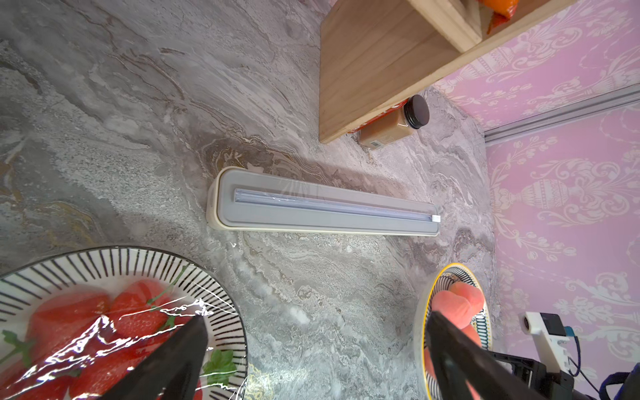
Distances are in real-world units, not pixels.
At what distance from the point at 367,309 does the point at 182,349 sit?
1.047ft

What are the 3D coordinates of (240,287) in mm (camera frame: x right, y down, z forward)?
(-86, 95, 250)

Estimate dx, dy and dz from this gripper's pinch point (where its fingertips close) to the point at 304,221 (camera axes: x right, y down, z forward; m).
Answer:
(-0.014, -0.026, 0.143)

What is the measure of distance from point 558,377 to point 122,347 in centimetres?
51.8

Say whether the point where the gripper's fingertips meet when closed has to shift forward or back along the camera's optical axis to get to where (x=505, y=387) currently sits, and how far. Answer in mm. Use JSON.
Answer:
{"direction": "back", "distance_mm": 36}

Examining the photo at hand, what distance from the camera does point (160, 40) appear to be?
23.8 cm

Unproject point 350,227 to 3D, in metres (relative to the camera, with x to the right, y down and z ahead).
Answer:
(0.040, 0.036, 0.274)

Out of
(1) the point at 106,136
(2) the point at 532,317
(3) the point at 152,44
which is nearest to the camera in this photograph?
(1) the point at 106,136

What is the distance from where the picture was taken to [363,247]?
36.3 cm

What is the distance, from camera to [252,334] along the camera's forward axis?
0.250 m

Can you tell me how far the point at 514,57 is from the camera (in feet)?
1.607

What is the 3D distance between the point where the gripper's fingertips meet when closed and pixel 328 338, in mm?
246

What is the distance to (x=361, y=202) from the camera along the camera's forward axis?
0.285 m

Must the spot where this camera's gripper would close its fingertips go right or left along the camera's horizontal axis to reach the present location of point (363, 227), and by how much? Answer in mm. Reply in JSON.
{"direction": "right", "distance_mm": 58}

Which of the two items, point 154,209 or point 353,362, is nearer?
point 154,209

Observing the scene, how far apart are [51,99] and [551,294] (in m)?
1.004

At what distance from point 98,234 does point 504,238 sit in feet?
3.075

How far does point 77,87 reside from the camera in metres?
0.197

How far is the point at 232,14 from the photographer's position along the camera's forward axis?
28.8cm

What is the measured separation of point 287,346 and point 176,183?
0.215 metres

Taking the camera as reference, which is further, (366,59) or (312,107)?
(312,107)

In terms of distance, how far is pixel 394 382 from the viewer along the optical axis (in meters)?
0.359

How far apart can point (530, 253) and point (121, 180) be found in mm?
931

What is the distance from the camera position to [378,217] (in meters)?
0.297

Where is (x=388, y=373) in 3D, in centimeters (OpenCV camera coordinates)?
(11.1, 26.1, 35.4)

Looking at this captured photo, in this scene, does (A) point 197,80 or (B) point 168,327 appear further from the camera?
(A) point 197,80

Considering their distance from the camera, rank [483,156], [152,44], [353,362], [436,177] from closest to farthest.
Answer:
[152,44], [353,362], [436,177], [483,156]
